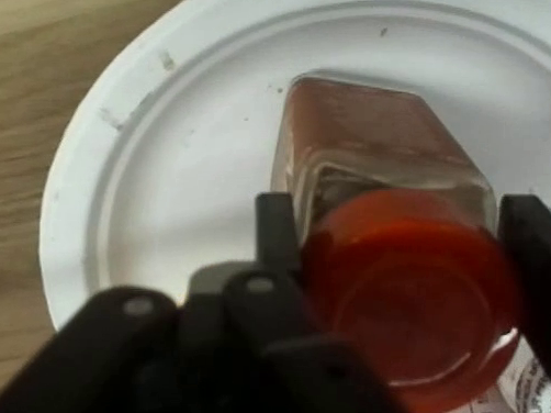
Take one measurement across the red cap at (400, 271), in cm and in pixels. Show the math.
True size ≈ 4.3 cm
Opposite edges: (338, 207), (499, 373)
Size in pixels = √((499 - 338)² + (373 - 207)²) = 231 px
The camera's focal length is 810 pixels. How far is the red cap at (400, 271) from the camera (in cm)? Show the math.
Distance from the camera = focal length · true size / size in pixels = 810 · 4.3 / 231 = 15.1 cm
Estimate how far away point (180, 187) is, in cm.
27.3
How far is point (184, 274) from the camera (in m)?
0.287
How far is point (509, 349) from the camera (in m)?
0.152
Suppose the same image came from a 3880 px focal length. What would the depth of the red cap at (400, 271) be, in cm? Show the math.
Distance from the camera = focal length · true size / size in pixels = 3880 · 4.3 / 231 = 72.2 cm
